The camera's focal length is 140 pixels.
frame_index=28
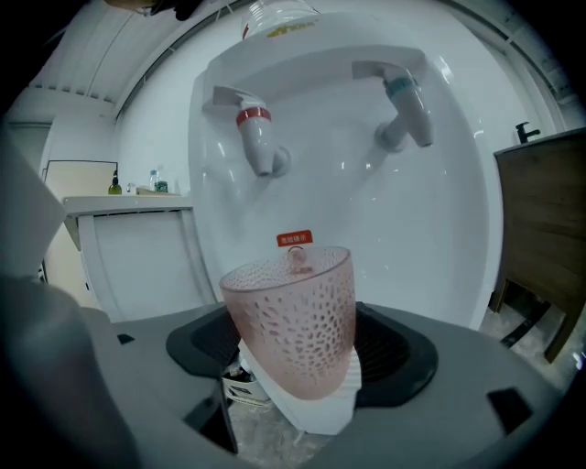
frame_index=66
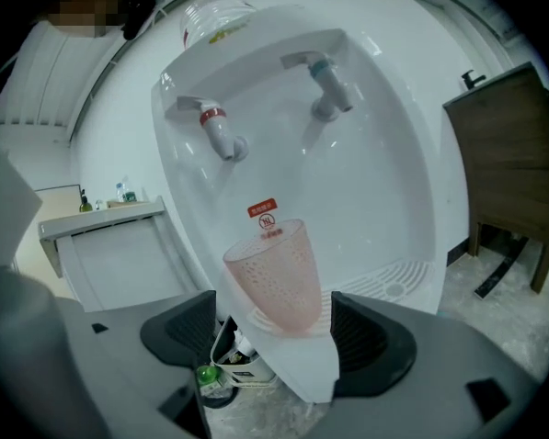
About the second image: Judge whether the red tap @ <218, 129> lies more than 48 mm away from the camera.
yes

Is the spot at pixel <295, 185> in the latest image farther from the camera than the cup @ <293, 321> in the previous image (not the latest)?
yes

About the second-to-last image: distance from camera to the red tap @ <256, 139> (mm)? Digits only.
74

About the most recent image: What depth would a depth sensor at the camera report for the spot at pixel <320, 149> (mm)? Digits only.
136

